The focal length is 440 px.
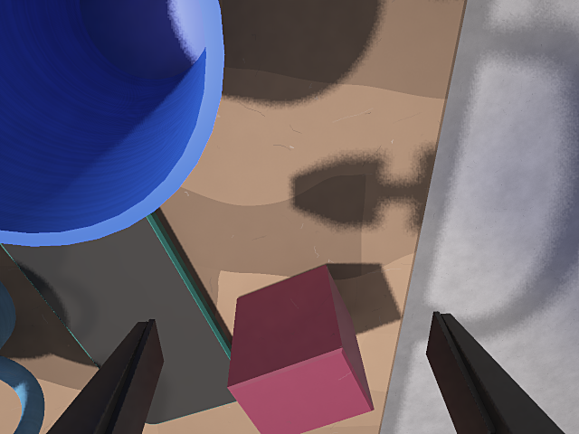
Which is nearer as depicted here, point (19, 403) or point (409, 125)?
point (409, 125)

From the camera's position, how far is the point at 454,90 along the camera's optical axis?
2.588 feet

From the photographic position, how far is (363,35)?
172 millimetres

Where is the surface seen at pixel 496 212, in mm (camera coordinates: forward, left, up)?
(909, -432, 9)

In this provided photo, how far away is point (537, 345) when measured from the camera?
1.09 metres

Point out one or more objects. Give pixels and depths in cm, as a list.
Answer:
- phone (130, 294): 21.5 cm
- block (297, 356): 17.4 cm
- cup (101, 111): 13.9 cm

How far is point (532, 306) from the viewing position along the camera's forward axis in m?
1.03

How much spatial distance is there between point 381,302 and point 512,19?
2.335 ft

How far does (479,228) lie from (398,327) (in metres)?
0.76

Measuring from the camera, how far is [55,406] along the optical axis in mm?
260

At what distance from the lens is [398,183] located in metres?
0.20

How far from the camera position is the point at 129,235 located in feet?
0.66

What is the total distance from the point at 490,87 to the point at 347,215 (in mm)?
710

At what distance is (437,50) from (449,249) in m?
0.83

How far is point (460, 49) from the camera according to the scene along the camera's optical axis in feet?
2.48

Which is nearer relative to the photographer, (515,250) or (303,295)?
(303,295)

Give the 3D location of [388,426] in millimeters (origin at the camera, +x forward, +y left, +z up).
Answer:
(1208, -275, -582)

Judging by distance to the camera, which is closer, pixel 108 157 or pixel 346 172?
pixel 108 157
